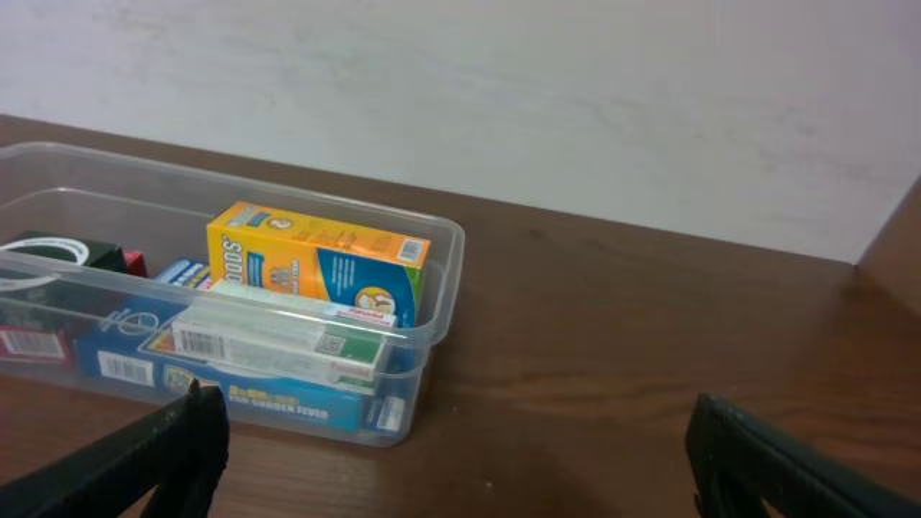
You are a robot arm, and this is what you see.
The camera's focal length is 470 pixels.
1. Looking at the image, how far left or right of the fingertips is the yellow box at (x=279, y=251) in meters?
left 0.115
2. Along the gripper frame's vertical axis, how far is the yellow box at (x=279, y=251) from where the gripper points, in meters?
down 0.051
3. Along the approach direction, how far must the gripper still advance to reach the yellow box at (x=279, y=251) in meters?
0.203
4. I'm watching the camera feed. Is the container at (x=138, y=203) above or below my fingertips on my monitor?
Above.
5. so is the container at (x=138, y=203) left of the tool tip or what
Yes.
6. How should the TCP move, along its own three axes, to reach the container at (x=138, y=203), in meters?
left 0.232, down 0.033, forward 0.249
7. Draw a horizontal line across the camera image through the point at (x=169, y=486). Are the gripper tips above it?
Yes.
